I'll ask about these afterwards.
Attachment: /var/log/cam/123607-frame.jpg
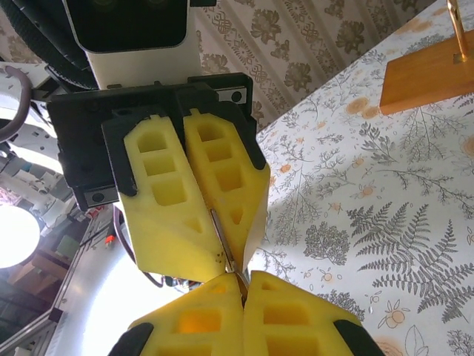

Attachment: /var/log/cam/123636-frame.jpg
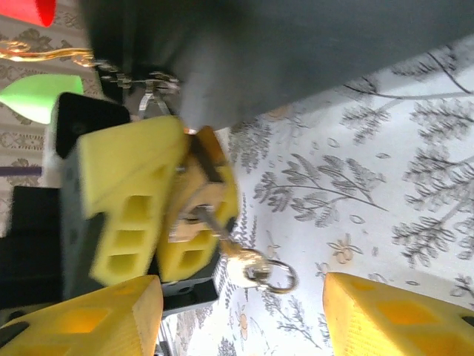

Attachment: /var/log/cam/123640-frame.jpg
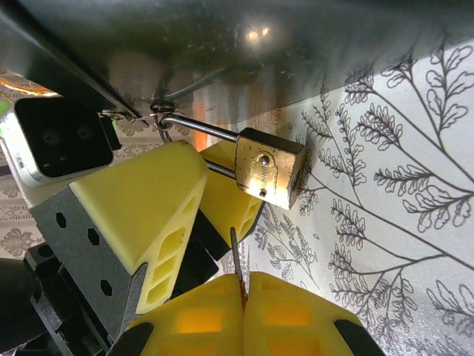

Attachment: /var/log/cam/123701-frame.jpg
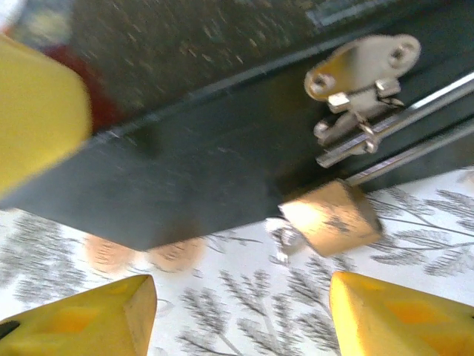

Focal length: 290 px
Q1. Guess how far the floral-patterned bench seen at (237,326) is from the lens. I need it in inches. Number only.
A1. 4.7

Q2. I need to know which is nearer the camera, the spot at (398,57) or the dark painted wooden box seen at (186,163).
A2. spot at (398,57)

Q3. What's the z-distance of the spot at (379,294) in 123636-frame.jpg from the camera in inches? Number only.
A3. 2.9

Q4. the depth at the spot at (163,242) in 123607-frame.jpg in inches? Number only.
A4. 3.6

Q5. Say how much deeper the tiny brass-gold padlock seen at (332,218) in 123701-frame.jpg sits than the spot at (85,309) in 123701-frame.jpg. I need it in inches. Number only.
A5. 1.2

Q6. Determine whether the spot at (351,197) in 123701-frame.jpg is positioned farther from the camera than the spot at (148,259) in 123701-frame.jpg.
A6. nope

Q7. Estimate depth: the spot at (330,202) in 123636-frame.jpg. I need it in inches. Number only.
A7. 5.2

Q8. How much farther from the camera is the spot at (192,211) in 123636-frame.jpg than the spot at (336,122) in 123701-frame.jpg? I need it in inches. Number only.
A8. 0.9

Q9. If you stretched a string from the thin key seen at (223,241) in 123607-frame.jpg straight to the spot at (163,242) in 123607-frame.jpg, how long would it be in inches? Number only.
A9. 0.7

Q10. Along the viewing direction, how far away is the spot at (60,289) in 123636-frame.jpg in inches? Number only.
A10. 4.8

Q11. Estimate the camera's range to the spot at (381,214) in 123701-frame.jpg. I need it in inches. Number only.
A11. 4.7

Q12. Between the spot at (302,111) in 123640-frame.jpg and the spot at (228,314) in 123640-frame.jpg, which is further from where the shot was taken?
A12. spot at (302,111) in 123640-frame.jpg

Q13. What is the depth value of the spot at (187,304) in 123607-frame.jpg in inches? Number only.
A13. 2.8

